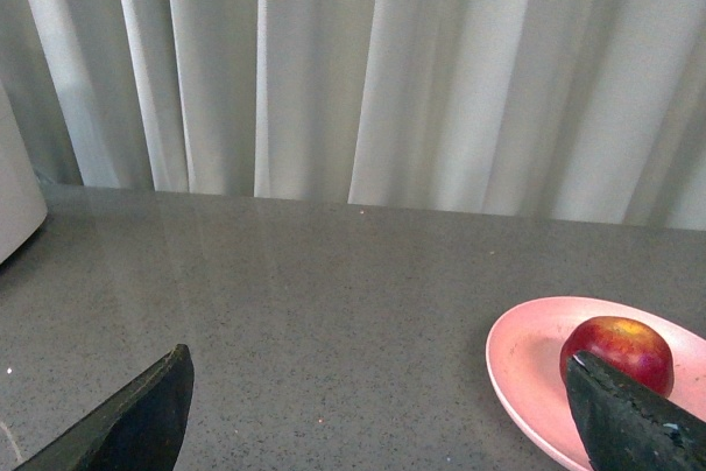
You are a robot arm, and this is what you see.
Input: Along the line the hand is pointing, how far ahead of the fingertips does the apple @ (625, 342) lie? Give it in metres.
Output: Approximately 0.204 m
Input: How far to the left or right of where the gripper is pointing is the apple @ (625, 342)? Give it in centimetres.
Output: 21.9 cm to the right
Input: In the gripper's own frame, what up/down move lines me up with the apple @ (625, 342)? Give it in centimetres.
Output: 16.1 cm down
